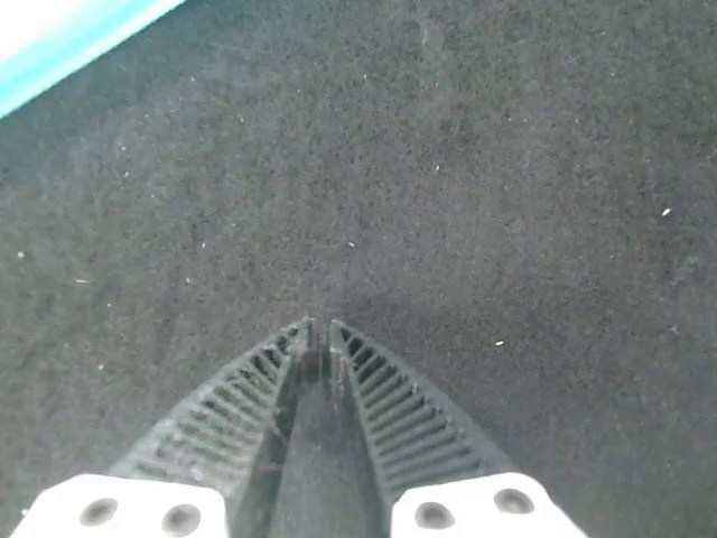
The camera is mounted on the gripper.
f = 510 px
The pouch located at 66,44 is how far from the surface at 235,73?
52 mm
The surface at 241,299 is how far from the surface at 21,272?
68 mm
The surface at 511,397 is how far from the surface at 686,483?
55 mm
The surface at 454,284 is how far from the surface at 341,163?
50 mm
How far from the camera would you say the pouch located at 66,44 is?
156 mm
